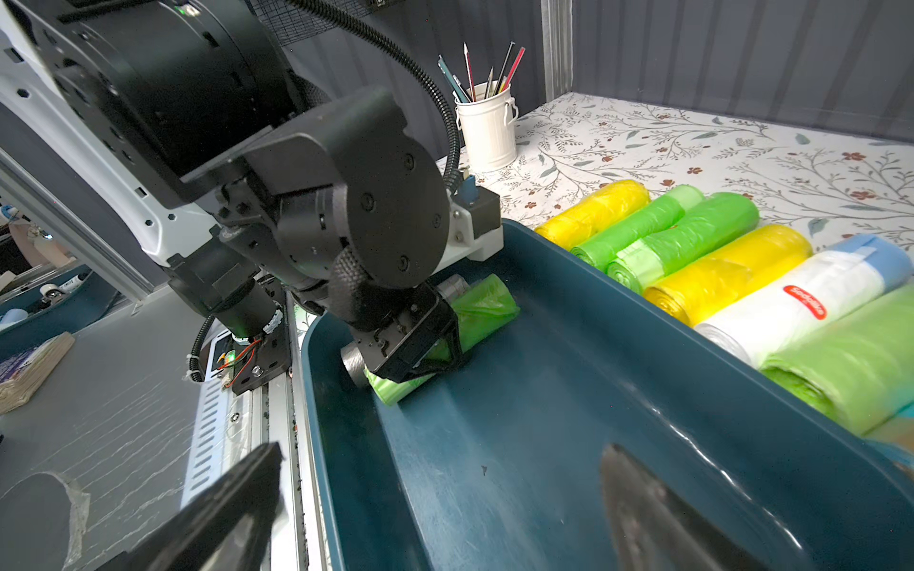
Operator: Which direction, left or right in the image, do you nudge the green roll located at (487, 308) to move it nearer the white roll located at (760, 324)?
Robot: Right.
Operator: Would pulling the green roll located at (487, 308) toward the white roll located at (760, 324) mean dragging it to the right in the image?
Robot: Yes.
